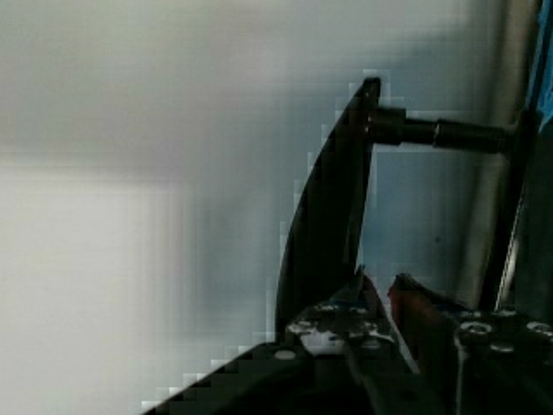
[request] Between point (x=476, y=369) and point (x=401, y=398), which is nearer the lens? Answer in a sentence.
[reply] Pretty sure it's point (x=401, y=398).
[request] Which is nearest the camera out of point (x=412, y=393) and point (x=533, y=346)? Answer in a sentence.
[reply] The closer one is point (x=412, y=393).
[request] Looking at this photo, what's the depth of point (x=503, y=376)? Answer in a sentence.
[reply] Point (x=503, y=376) sits about 10.2 cm away.
